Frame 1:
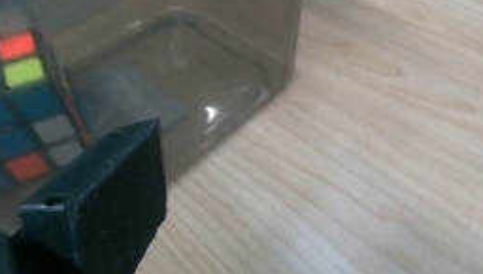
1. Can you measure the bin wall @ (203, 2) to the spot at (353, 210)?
4.6 inches.
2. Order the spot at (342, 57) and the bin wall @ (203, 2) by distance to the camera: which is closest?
The bin wall @ (203, 2).
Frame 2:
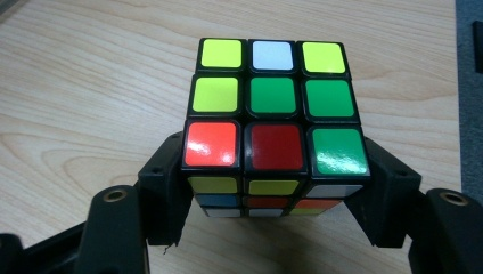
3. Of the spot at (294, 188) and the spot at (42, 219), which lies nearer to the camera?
The spot at (294, 188).
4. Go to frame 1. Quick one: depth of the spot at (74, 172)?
2.8 inches.
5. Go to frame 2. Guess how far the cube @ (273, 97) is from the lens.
2.8 inches.
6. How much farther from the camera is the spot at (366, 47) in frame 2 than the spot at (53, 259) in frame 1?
4.1 inches.
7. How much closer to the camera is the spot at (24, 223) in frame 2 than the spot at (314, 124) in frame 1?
4.5 inches.
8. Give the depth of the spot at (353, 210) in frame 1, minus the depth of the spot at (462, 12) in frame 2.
-36.5 inches.
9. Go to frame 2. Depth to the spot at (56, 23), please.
7.3 inches.
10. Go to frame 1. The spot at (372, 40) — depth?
10.8 inches.
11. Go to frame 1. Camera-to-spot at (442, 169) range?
8.1 inches.
